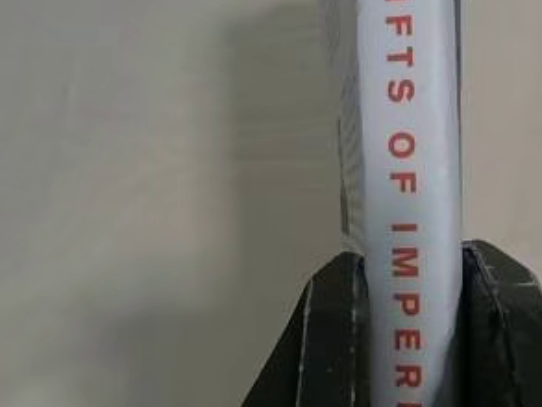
- What's the straight distance from the spot at pixel column 134, row 313 over to the white paperback book at column 407, row 123? In meters, please. Reply in plain English.
- Approximately 0.27 m.
- Is the spot at pixel column 10, row 106 nearer the camera than the spot at pixel column 446, row 383 is?
- nope
- How much more distant from the viewpoint is the spot at pixel column 134, row 313 than the spot at pixel column 361, row 172? In meters, please. Reply in plain English.
- Just about 0.24 m.
- From this vantage point, how far off is the white paperback book at column 407, row 123? In meters, please. Reply in plain English.
- It's roughly 0.09 m from the lens.
- Find the real distance, not the image one, between the spot at pixel column 422, row 328 and the spot at pixel column 361, row 172. In meters, please. Reply in plain English.
- Close to 0.02 m.
- Judge whether the spot at pixel column 422, row 328 lies more than 0.06 m away from the camera.
- yep
